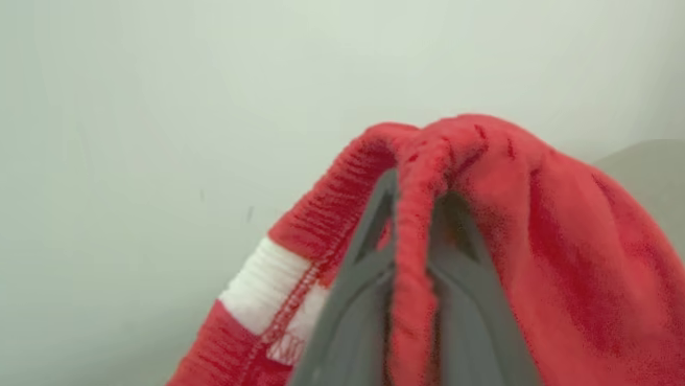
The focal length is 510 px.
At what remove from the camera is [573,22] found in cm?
55.8

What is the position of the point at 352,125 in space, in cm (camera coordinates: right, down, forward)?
(1.2, -6.7, 49.8)

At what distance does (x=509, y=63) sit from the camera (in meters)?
0.548

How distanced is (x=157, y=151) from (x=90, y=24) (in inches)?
4.07

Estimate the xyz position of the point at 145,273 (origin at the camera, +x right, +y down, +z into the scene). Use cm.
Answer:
(-16.0, 6.6, 44.4)

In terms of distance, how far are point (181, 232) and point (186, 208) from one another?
2.2 cm

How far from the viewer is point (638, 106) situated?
2.294ft

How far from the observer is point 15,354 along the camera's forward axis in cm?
41.2

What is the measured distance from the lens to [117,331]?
1.452 ft

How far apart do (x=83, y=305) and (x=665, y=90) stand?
79.4cm

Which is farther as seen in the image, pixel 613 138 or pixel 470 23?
pixel 613 138

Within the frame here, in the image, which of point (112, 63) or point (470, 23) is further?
point (470, 23)

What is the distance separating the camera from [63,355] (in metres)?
0.428

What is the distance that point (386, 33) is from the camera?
0.466 metres

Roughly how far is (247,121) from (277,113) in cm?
2.7

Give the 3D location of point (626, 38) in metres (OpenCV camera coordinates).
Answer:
(0.372, -0.203, 0.610)

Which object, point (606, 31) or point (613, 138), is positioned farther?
point (613, 138)

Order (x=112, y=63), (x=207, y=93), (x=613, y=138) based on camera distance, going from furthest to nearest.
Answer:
1. (x=613, y=138)
2. (x=207, y=93)
3. (x=112, y=63)

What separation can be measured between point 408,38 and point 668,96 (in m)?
0.513

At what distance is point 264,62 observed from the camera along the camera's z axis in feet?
1.404

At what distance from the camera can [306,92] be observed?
18.14 inches

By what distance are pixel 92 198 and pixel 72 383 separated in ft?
0.506

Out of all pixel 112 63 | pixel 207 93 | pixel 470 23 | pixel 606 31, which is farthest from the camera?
pixel 606 31
